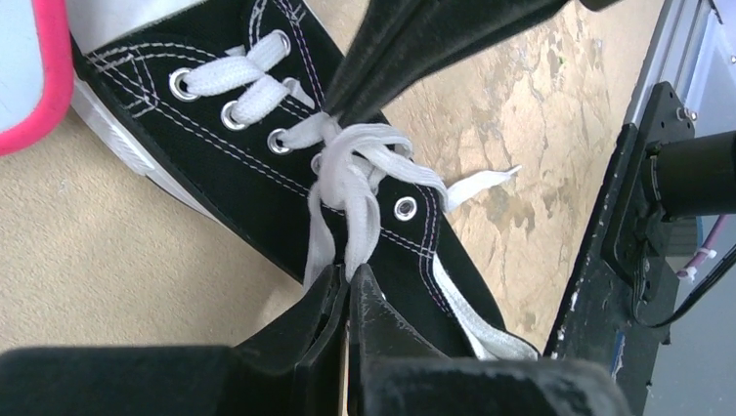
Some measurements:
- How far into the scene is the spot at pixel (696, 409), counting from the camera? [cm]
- About 35.6 cm.
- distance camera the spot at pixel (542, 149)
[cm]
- The spot at pixel (542, 149) sits about 28.5 cm away.
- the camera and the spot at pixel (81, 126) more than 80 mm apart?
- Yes.
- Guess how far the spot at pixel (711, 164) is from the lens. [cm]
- Somewhere near 29.9 cm.
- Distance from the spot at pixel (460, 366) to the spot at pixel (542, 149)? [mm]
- The distance is about 281 mm.
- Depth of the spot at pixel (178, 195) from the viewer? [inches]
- It's about 5.7 in away.
